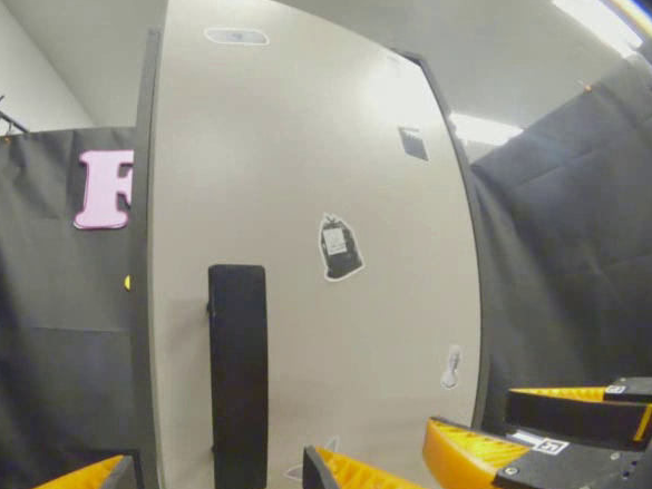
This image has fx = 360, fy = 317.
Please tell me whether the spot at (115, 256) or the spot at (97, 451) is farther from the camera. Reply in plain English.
Looks like the spot at (115, 256).

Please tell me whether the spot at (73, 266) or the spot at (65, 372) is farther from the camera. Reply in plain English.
Looks like the spot at (73, 266).

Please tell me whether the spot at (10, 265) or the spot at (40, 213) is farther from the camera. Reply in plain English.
Looks like the spot at (40, 213).

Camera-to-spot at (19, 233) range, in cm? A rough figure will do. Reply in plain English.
About 77 centimeters from the camera.

